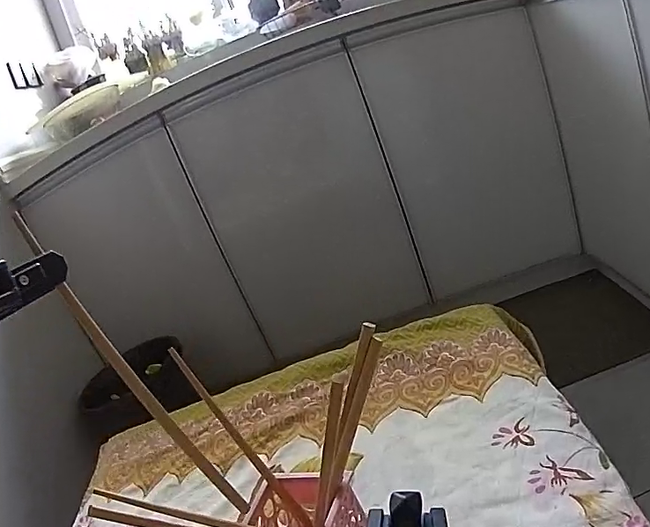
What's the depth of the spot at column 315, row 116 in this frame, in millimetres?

1123mm.

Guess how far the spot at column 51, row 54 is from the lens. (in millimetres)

1567mm.

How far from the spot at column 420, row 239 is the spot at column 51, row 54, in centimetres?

136.8cm.

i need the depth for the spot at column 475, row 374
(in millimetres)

576mm.

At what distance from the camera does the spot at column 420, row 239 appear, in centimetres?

122.4cm.

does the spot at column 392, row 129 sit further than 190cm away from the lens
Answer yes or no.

No.

